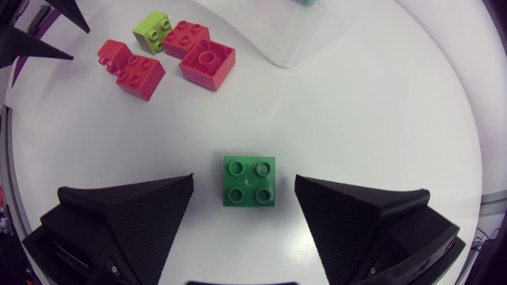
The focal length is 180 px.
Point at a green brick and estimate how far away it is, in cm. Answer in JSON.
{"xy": [249, 170], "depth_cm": 10.7}
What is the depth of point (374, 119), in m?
0.14
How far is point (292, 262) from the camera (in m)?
0.11
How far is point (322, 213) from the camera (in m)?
0.07
